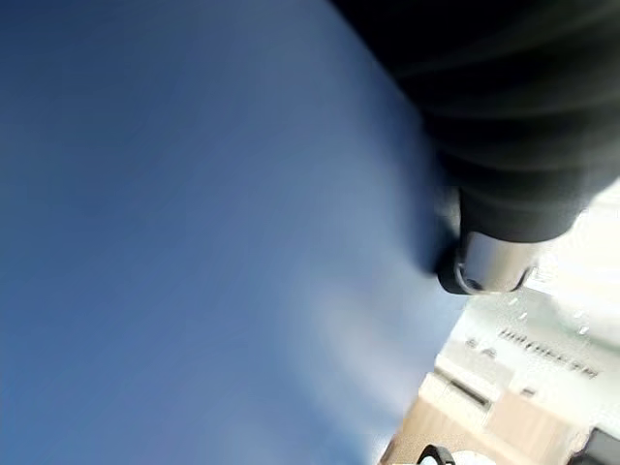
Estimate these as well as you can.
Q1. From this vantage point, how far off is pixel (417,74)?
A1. I'd say 0.061m.

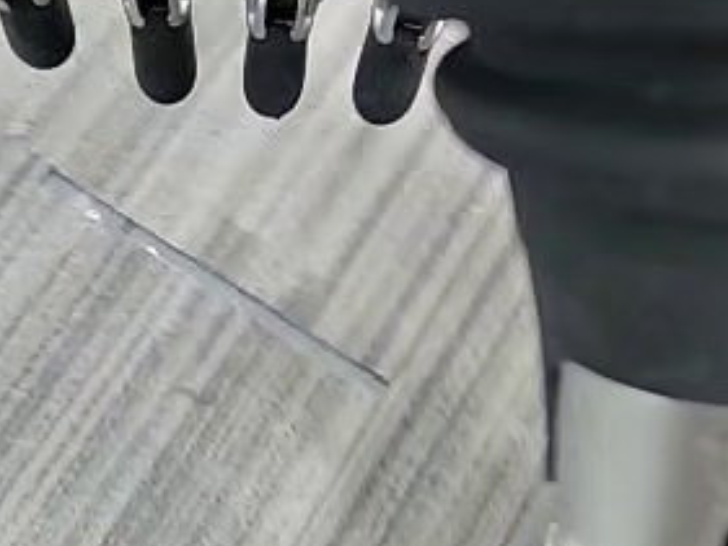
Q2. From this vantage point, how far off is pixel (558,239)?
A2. I'd say 0.062m.

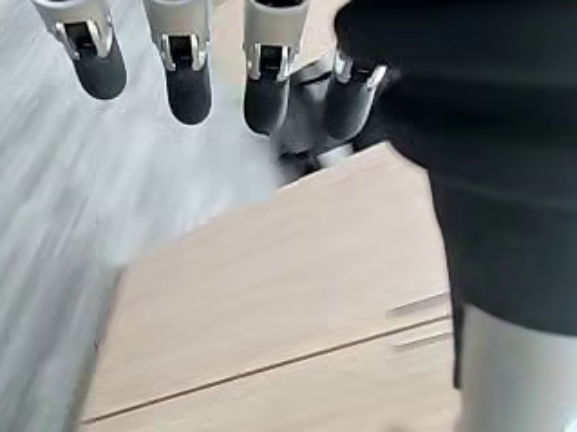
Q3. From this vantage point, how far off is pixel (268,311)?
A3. I'd say 0.834m.

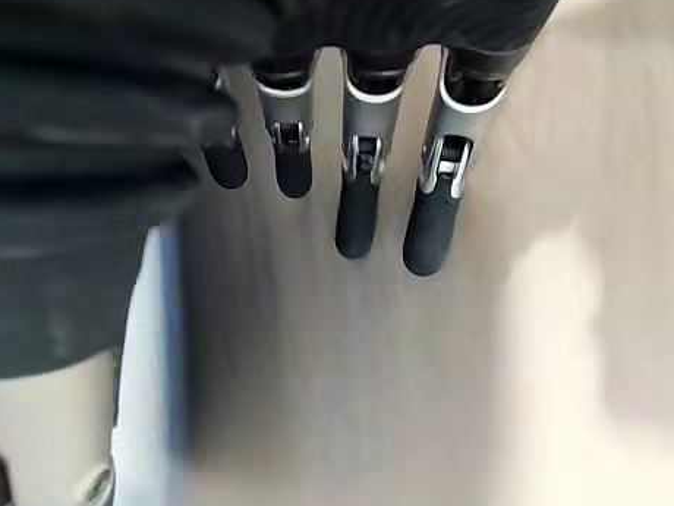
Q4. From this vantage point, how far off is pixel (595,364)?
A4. I'd say 0.151m.

